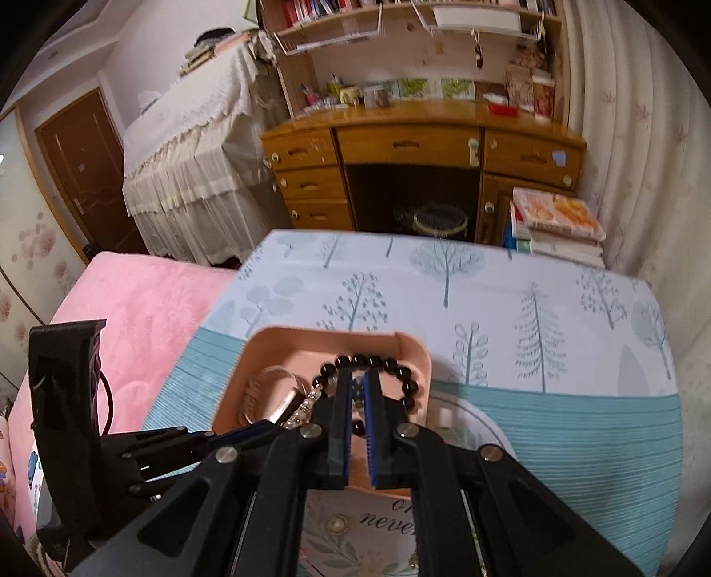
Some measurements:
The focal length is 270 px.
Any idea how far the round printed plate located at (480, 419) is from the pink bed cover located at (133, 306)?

36.8 inches

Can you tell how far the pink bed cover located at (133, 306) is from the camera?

25.5 inches

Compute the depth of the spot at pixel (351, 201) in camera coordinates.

41.0 inches

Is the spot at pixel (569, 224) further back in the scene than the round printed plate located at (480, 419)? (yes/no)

Yes

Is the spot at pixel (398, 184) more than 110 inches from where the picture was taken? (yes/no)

No

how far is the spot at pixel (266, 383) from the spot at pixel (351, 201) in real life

36.7 inches

